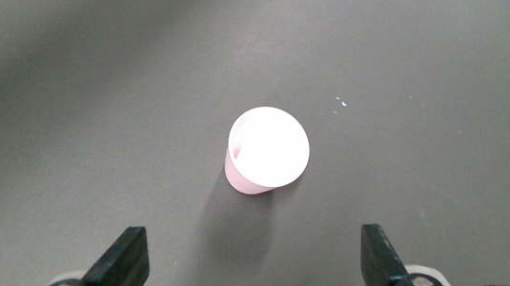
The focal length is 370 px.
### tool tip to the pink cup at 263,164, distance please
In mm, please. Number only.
236

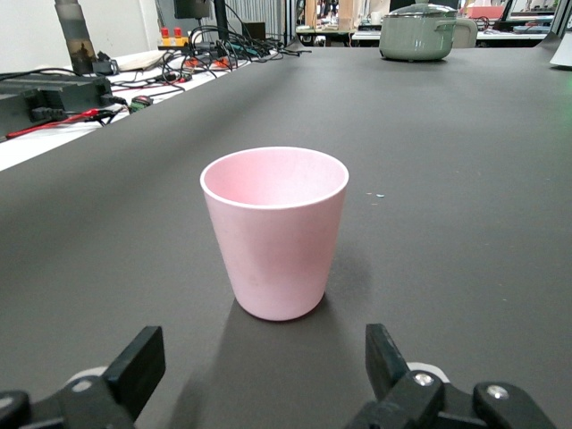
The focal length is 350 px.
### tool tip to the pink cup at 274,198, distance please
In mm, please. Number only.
96

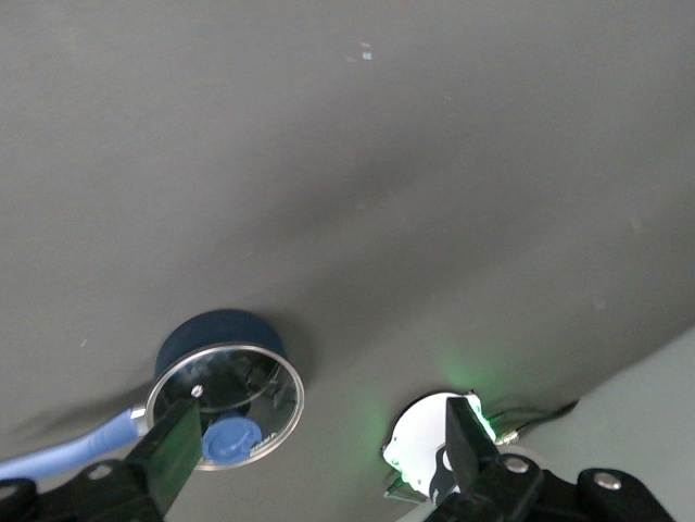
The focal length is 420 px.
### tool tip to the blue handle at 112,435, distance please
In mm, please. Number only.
387

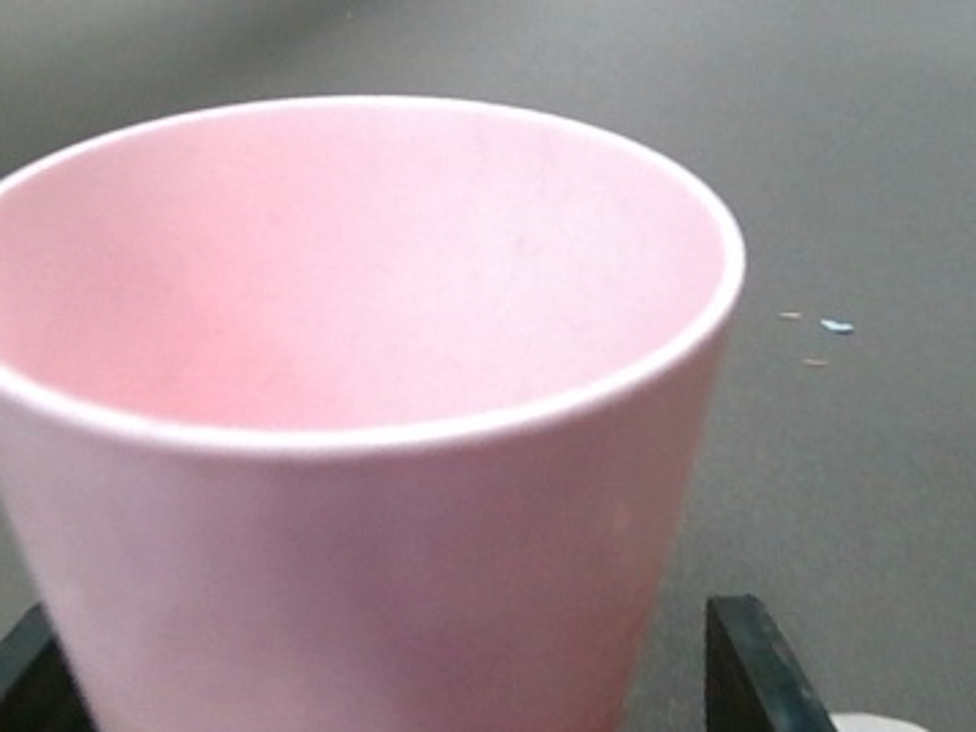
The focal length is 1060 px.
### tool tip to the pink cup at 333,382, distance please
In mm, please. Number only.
51

